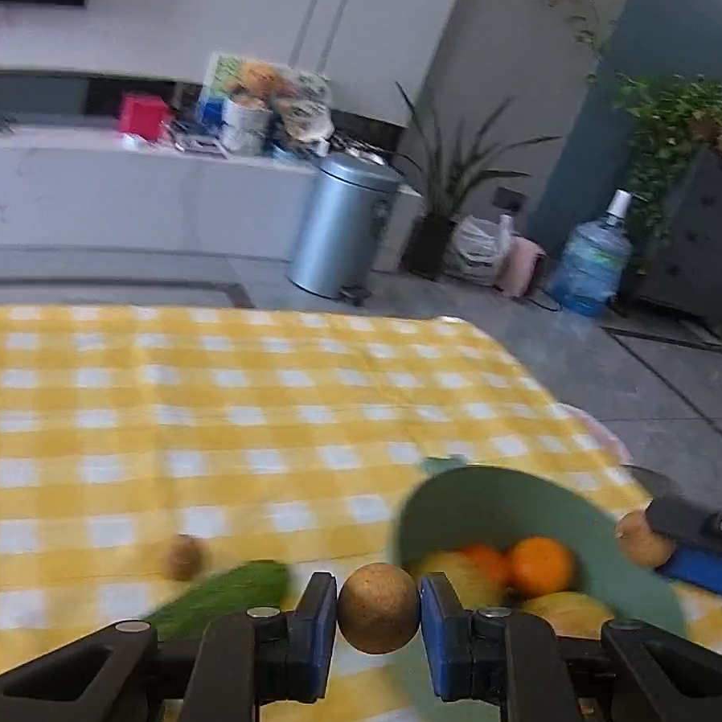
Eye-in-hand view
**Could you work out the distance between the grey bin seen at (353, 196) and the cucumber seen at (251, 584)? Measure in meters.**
1.458

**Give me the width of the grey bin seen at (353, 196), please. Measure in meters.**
0.229

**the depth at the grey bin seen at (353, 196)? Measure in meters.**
1.553

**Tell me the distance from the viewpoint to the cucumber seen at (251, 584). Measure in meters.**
0.306

